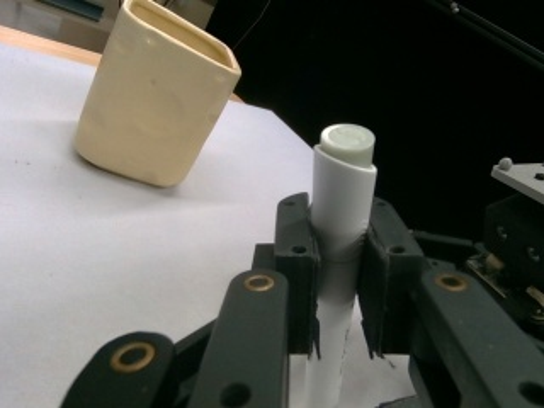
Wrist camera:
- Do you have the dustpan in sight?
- no
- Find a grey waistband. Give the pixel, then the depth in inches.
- This photo doesn't show any grey waistband.
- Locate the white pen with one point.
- (342,221)
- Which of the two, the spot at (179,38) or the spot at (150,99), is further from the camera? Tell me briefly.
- It would be the spot at (179,38).
